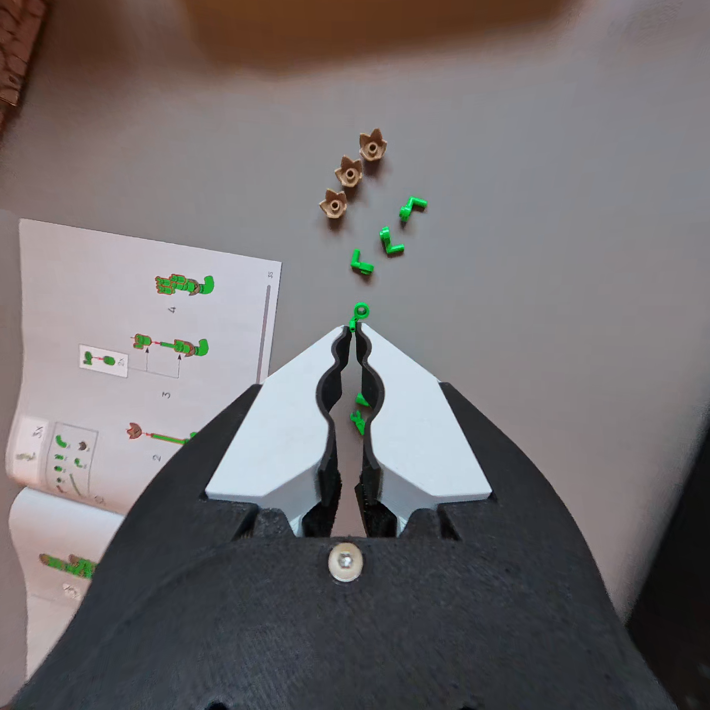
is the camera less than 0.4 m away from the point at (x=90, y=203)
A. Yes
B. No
A. Yes
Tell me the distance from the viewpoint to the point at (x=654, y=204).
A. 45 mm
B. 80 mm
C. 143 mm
C. 143 mm
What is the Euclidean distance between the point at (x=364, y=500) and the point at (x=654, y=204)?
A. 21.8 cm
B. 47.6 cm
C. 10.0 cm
A. 21.8 cm
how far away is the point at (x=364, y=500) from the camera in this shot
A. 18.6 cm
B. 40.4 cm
A. 18.6 cm
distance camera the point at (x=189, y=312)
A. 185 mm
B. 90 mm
A. 185 mm
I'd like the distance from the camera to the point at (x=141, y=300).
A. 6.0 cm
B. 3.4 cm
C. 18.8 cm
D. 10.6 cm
C. 18.8 cm
